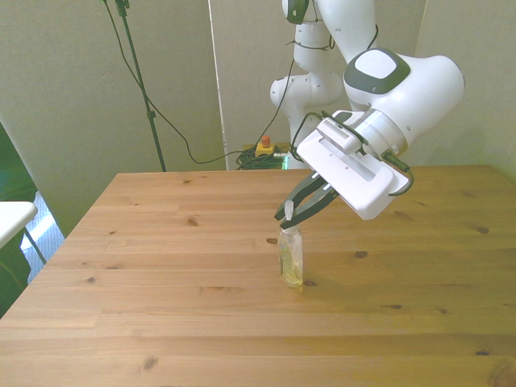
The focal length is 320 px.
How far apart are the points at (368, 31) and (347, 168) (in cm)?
34.0
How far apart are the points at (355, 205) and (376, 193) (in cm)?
3.2
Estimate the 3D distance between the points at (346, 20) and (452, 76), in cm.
26.7
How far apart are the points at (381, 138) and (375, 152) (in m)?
0.02
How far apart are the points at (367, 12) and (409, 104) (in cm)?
27.4
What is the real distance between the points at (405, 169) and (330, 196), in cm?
11.2
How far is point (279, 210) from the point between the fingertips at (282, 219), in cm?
1.7
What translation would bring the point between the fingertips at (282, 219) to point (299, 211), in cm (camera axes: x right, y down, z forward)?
2.5, -1.5, -2.4
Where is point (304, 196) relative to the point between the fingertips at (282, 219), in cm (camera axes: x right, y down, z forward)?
3.6, -3.8, -0.1
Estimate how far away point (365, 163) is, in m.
0.46
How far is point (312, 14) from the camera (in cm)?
77.7
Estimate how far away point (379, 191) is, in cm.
42.4
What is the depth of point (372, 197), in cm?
42.6
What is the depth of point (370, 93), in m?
0.49
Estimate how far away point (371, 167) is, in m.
0.45
